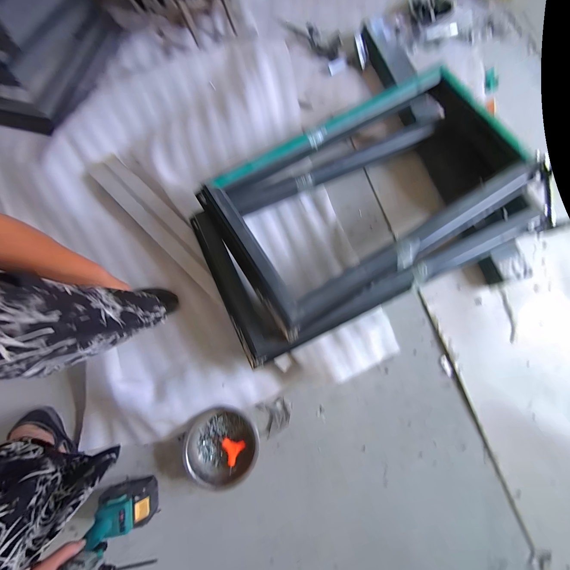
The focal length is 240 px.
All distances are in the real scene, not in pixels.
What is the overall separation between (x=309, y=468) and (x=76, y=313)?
0.694 meters

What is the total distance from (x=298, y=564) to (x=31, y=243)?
34.40 inches

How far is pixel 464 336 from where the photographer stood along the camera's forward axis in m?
0.747

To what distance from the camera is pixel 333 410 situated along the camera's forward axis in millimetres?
703

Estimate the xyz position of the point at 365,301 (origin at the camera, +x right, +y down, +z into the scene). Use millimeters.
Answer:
(215, 43, 646)

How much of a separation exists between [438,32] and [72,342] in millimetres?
1641

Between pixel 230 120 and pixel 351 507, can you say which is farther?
pixel 230 120

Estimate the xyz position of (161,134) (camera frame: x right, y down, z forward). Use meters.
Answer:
(-0.456, -0.554, 0.896)

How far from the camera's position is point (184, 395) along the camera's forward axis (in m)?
0.619

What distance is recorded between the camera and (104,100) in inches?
31.50

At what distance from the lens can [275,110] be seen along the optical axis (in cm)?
88.5

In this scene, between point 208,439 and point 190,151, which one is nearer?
point 208,439

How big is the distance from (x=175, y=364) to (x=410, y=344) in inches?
26.91

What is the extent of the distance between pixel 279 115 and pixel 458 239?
0.744 metres

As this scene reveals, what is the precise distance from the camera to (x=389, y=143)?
2.438 feet

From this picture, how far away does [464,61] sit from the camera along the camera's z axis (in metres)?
0.994

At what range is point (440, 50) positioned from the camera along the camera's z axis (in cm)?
103.4

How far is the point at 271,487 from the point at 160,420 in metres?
0.364

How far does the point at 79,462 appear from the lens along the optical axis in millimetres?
501

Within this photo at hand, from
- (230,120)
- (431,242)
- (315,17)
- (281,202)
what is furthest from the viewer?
(315,17)

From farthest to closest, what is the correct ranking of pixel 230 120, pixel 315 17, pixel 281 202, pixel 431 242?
pixel 315 17 → pixel 230 120 → pixel 281 202 → pixel 431 242

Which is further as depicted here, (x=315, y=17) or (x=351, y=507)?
(x=315, y=17)

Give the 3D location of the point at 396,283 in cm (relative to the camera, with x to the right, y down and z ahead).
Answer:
(30.3, -0.5, 66.1)
